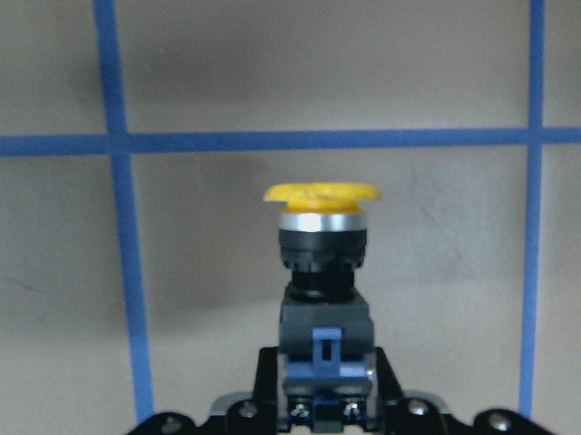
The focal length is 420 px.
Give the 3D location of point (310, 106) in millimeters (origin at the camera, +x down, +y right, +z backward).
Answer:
(-60, 8, -228)

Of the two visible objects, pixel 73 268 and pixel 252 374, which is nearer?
pixel 73 268

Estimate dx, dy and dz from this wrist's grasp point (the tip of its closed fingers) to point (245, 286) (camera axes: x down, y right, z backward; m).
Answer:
(-0.020, -0.039, -0.072)

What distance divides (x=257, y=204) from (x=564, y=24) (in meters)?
0.214

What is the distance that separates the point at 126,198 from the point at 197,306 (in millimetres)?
69

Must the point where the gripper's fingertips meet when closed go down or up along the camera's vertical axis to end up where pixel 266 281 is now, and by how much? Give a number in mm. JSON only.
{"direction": "up", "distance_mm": 22}

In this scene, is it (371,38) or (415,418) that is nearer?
(415,418)

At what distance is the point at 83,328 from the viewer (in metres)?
0.219

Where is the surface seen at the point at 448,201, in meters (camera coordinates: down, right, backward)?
(-0.009, 0.092, -0.250)

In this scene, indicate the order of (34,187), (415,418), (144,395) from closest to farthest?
(415,418) < (34,187) < (144,395)

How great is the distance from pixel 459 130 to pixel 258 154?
0.392ft

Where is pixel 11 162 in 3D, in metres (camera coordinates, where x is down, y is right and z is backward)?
(-0.027, -0.138, -0.204)

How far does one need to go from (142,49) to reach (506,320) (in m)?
0.264

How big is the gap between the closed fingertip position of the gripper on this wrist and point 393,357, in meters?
0.108

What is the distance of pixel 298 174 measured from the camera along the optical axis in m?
0.231

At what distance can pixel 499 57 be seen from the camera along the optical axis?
246mm

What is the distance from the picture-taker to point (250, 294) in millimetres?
233

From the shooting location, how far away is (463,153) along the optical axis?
24.8 centimetres

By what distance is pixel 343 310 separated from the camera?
0.122 metres

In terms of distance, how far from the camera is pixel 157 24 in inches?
8.23

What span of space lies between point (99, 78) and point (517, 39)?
234mm

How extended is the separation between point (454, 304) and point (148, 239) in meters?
0.184

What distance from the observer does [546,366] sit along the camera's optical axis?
27.6cm

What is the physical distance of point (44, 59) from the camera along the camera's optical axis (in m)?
0.202

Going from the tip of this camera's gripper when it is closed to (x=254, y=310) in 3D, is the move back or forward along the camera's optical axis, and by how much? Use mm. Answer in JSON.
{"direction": "forward", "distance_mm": 74}

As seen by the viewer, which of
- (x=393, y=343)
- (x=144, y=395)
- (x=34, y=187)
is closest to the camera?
(x=34, y=187)

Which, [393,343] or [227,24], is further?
[393,343]
